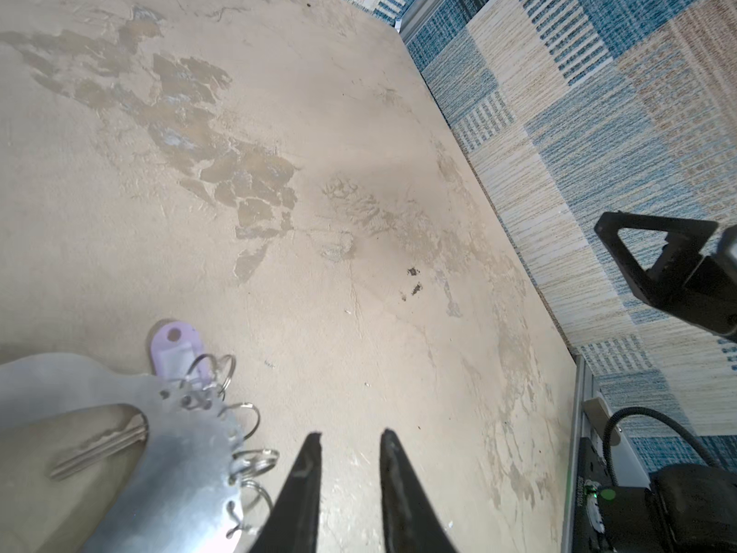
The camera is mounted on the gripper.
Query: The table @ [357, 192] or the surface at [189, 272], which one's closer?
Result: The surface at [189, 272], I think.
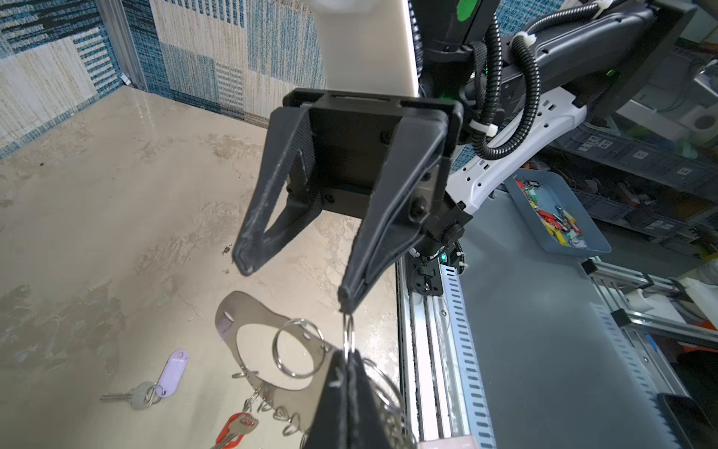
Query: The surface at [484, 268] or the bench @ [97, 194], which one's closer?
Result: The bench @ [97, 194], I think.
